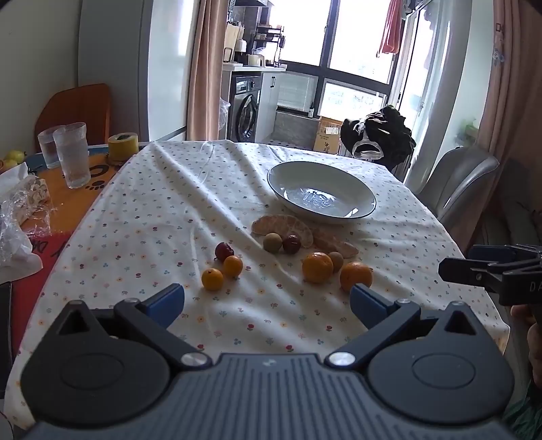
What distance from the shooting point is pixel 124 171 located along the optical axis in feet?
1.494

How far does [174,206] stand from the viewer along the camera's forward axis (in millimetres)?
400

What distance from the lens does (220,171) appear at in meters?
0.525

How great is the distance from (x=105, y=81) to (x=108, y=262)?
109.0 cm

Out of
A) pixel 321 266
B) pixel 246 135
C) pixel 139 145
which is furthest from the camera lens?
pixel 246 135

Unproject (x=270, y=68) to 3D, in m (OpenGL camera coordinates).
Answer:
(0.024, 1.502, -2.063)

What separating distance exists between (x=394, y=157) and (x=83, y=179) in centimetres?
139.7

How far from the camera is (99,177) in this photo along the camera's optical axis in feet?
1.491

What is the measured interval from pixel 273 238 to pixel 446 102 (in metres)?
1.401

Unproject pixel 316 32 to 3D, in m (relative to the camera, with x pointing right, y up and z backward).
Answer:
(0.560, 2.233, -2.232)

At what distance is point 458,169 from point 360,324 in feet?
4.108

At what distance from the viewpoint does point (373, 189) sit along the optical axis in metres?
0.563

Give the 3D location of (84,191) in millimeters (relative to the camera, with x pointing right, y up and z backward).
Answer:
(-369, 69, -406)

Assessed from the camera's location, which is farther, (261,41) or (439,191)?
(261,41)

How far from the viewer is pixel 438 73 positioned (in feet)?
3.731

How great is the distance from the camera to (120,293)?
0.835ft

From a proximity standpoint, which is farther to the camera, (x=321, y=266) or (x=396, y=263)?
(x=396, y=263)

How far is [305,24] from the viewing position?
2209mm

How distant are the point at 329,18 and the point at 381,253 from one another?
2948mm

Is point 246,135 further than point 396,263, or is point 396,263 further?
point 246,135

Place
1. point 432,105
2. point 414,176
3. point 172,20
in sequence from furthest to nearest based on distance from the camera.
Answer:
1. point 414,176
2. point 432,105
3. point 172,20

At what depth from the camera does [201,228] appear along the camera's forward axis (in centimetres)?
36.6

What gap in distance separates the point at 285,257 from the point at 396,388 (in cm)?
30.1
